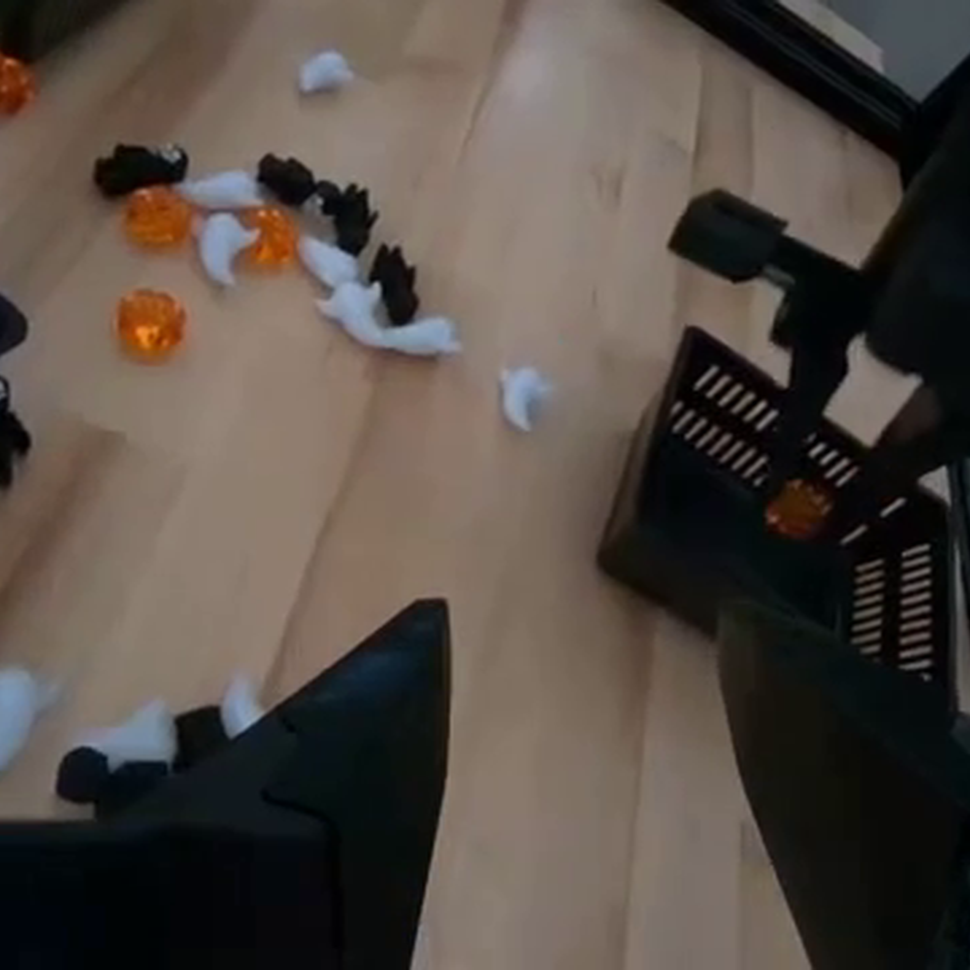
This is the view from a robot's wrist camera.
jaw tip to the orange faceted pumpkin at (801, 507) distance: 26.5 cm.
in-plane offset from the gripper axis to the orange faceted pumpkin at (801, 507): Right by 10.2 cm, down by 7.0 cm.
